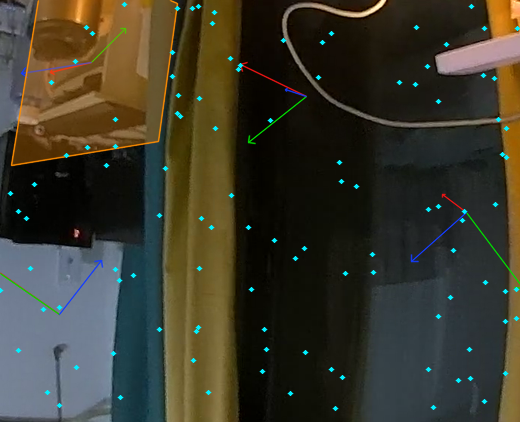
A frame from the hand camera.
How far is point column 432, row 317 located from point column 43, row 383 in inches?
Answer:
72.2 inches
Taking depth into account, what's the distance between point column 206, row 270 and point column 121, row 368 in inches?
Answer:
34.3 inches
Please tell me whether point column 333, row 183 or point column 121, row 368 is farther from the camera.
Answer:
point column 121, row 368
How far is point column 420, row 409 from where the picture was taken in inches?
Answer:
37.7 inches
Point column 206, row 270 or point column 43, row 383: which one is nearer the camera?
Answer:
point column 206, row 270
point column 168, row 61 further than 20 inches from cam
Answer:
yes
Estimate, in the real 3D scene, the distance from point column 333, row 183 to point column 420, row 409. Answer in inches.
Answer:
23.4 inches
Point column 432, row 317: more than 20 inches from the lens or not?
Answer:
yes
